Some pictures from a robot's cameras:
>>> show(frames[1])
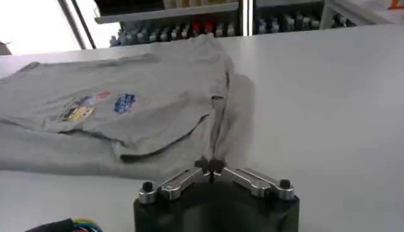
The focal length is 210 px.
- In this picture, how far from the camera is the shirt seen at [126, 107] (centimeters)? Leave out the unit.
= 36.1
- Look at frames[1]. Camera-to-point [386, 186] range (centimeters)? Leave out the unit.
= 20.5
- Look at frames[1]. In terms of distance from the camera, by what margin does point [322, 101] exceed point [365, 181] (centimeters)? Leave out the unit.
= 10.2
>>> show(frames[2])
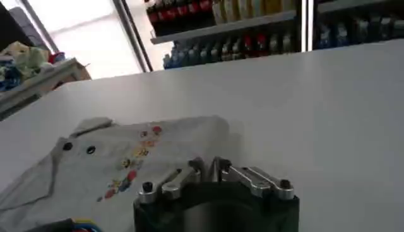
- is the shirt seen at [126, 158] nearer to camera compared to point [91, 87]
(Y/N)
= Y
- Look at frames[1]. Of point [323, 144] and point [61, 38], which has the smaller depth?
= point [323, 144]
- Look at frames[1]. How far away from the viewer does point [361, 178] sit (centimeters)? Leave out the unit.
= 21.4
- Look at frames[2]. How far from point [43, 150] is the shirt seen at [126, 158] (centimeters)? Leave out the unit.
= 25.9
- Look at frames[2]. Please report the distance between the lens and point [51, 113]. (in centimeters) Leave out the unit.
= 57.3
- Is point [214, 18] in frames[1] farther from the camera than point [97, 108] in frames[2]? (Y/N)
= Y
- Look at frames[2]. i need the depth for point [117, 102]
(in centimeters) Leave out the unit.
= 50.6
